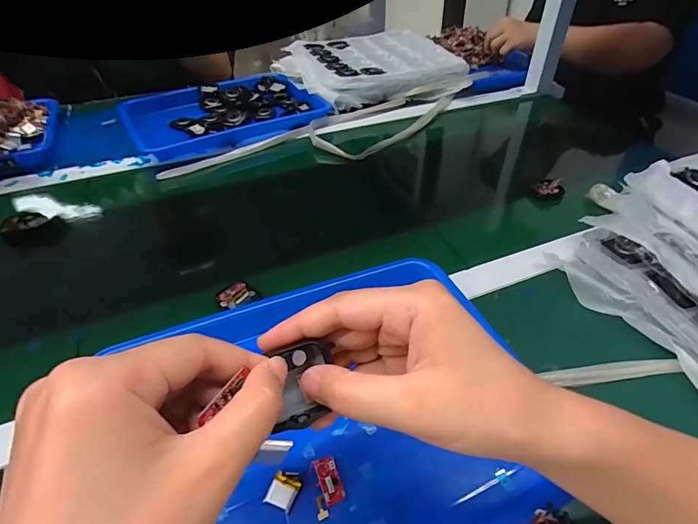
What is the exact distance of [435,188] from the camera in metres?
1.862

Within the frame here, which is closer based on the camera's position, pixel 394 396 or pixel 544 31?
pixel 394 396

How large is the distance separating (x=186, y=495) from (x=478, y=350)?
0.119 metres

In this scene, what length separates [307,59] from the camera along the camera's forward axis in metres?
0.862

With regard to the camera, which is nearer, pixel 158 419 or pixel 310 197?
pixel 158 419

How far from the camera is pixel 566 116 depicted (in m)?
0.914

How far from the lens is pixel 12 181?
0.633 meters

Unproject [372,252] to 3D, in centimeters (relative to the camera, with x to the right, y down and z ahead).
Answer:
(13.4, -5.0, 226.2)

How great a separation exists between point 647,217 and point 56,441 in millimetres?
484

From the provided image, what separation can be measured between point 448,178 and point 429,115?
1.133m

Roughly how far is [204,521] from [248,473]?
0.571 feet

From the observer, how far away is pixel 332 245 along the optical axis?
226.5 centimetres

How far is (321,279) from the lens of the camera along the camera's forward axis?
7.681 ft

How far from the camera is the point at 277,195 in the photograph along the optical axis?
2.159 m

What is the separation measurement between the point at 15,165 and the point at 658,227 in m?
0.858

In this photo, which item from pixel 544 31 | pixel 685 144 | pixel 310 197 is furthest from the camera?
pixel 310 197

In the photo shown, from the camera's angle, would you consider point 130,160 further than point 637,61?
No

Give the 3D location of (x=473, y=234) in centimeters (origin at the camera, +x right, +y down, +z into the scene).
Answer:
(59.4, -12.8, 195.0)

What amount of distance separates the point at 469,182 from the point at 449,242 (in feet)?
1.074

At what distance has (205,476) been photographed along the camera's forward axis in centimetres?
13.5

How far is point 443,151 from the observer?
174.3 centimetres

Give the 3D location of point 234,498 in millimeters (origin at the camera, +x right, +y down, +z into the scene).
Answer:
(-75, 156, 282)

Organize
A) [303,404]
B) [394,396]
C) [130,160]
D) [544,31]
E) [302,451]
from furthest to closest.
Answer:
[544,31], [130,160], [302,451], [303,404], [394,396]
